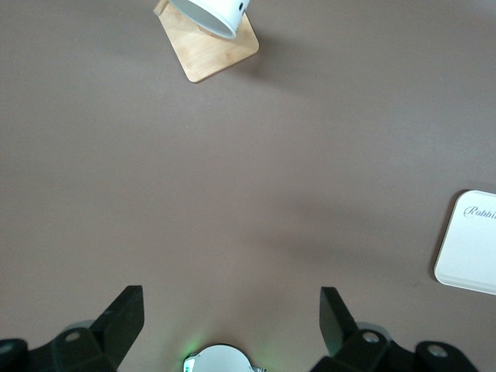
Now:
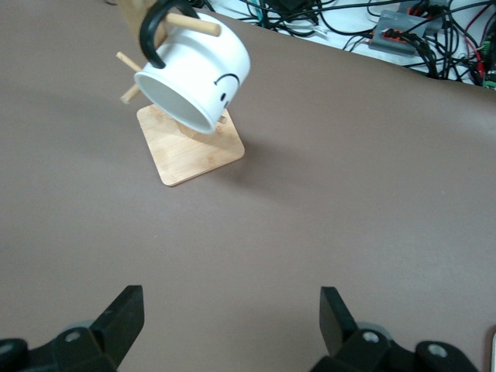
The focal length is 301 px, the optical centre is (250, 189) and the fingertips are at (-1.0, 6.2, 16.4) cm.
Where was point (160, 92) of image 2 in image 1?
[186, 5]
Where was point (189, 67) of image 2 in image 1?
out of view
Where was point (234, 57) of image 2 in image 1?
out of view
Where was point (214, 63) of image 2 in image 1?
out of view
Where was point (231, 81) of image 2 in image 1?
out of view
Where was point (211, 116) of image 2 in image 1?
[231, 25]
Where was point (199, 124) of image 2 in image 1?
[220, 30]
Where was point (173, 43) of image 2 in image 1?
out of view
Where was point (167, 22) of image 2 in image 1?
out of view
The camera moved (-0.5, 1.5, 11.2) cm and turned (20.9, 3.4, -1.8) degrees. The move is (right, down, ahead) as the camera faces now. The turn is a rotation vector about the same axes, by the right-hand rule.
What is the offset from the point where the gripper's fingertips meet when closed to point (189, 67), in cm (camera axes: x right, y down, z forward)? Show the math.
Match in image 1: out of view, so can't triangulate
Depth by eye ≈ 27.4 cm
Right of the camera = (x − centre x) × depth / focal length = (189 − 250) × 27.4 / 301 = -5.6 cm
Down from the camera = (y − centre y) × depth / focal length = (67 − 189) × 27.4 / 301 = -11.1 cm
From the fingertips = (right, down, depth) − fingertips = (-5.6, -11.1, 27.4) − (-1.0, 6.2, 16.4) = (-4.6, -17.3, 11.0) cm
Between the fingers? no
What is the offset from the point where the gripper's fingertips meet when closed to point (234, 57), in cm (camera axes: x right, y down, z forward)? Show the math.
Match in image 1: out of view, so can't triangulate
Depth by eye ≈ 29.3 cm
Right of the camera = (x − centre x) × depth / focal length = (234 − 250) × 29.3 / 301 = -1.6 cm
Down from the camera = (y − centre y) × depth / focal length = (57 − 189) × 29.3 / 301 = -12.8 cm
From the fingertips = (right, down, depth) − fingertips = (-1.6, -12.8, 29.3) − (-1.0, 6.2, 16.4) = (-0.6, -19.0, 12.9) cm
Between the fingers? no
